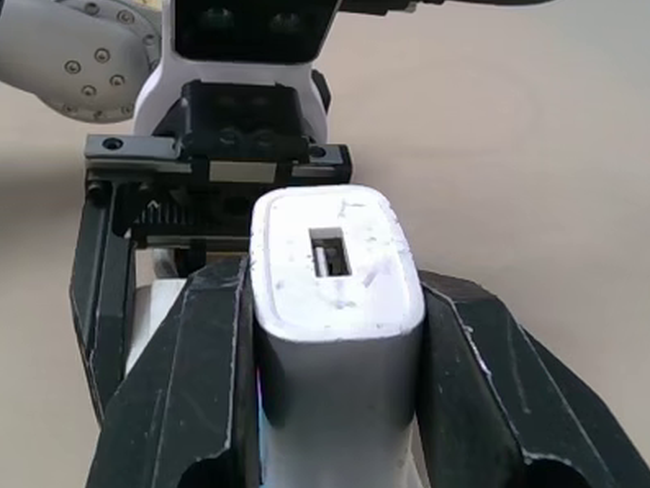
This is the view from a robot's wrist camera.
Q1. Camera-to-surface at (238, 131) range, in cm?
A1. approx. 17.8 centimetres

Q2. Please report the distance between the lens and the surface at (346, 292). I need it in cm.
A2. approx. 8.6 centimetres

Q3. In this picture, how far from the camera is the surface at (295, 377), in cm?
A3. approx. 8.4 centimetres

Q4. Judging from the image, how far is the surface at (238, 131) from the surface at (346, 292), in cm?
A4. approx. 10.2 centimetres

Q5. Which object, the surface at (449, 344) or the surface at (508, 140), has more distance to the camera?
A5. the surface at (508, 140)

